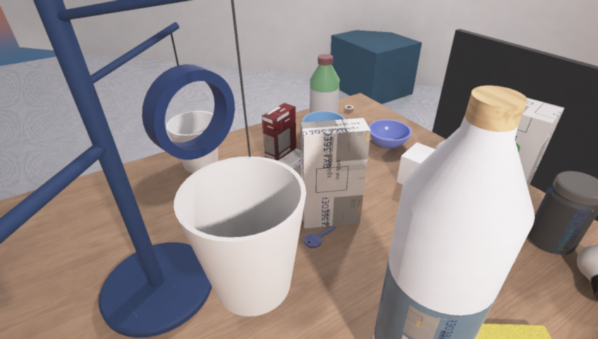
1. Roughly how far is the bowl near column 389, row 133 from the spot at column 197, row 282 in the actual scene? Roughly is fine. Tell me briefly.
I'd say 20 inches.
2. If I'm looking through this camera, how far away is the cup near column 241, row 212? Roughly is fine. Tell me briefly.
It's 11 inches away.
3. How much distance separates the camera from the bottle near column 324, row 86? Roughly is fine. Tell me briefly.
It's 29 inches away.
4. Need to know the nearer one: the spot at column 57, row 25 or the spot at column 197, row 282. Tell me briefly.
The spot at column 57, row 25, it seems.
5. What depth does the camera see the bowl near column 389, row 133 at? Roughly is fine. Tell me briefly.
Close to 30 inches.
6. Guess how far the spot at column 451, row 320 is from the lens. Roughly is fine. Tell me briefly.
Approximately 11 inches.
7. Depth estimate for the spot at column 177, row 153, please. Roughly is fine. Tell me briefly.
I'd estimate 15 inches.
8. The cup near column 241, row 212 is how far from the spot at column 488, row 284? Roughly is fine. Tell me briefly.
It comes to 7 inches.
